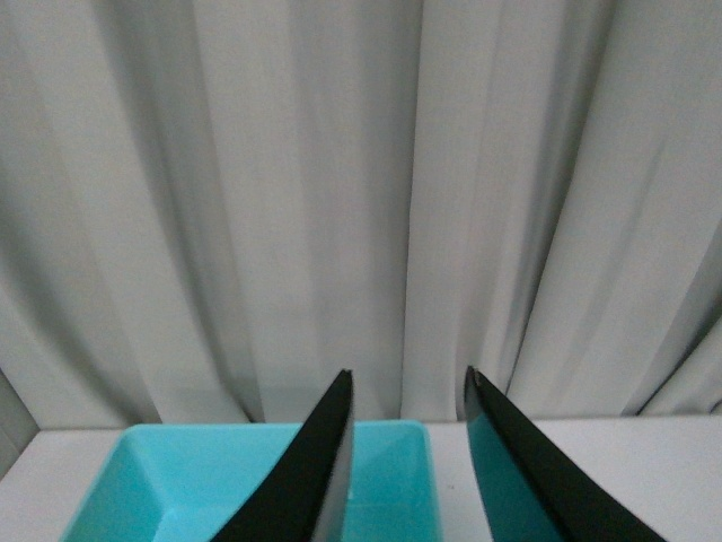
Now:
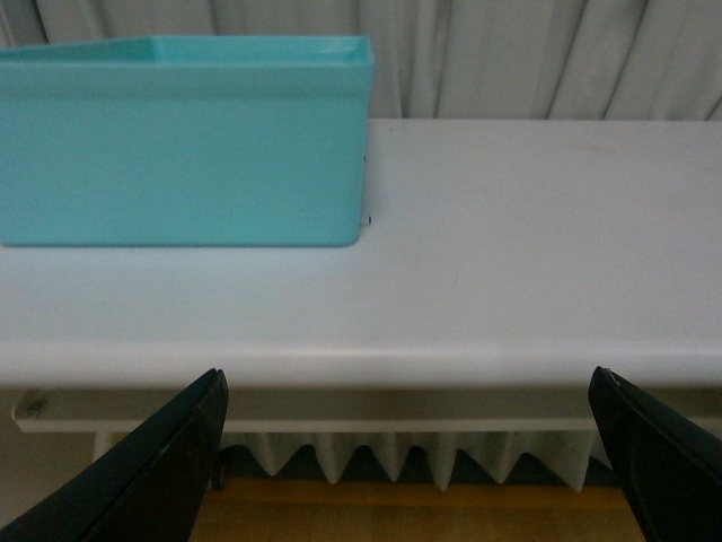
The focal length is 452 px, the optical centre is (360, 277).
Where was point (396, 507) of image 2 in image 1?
out of view
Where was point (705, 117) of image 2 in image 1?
out of view
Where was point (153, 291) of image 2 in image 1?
out of view
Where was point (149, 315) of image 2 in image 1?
out of view
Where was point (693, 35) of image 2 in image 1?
out of view
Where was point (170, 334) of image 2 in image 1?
out of view
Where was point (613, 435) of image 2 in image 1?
on the gripper
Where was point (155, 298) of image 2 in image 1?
out of view
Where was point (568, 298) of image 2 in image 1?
out of view
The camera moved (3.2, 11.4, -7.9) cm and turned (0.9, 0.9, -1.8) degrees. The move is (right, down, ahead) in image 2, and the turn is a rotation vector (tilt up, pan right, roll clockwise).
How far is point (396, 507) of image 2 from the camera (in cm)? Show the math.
Same point in image 1: out of view, so can't triangulate
Estimated depth ≈ 88.9 cm
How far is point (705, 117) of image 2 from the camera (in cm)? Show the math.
Same point in image 1: out of view, so can't triangulate
Estimated depth ≈ 59.9 cm
